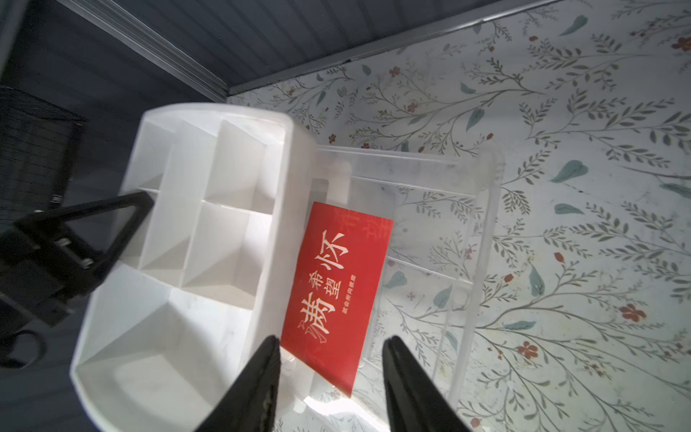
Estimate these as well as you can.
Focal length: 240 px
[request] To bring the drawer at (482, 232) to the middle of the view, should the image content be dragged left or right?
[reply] left
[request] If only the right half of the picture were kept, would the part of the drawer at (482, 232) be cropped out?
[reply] no
